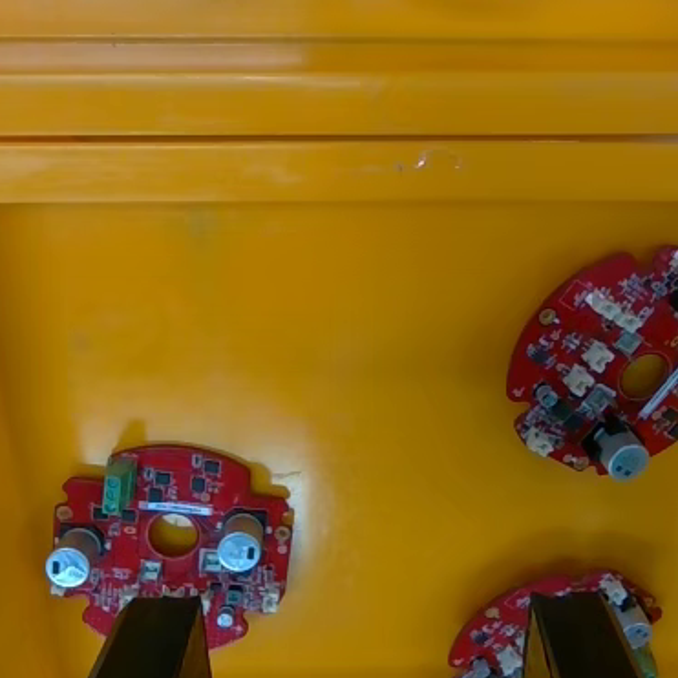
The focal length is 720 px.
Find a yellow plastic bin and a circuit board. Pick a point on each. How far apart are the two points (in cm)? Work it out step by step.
Yellow plastic bin: at (335, 220), depth: about 24.4 cm
Circuit board: at (201, 488), depth: about 27.6 cm
Offset in the image plane: about 11.4 cm
Depth offset = 27.6 - 24.4 = 3.2 cm
Straight-line distance = sqrt(offset in the image plane^2 + depth offset^2) = sqrt(11.4^2 + 3.2^2) = 11.8 cm
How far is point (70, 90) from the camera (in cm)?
16.7
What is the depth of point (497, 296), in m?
0.257
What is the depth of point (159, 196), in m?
0.176
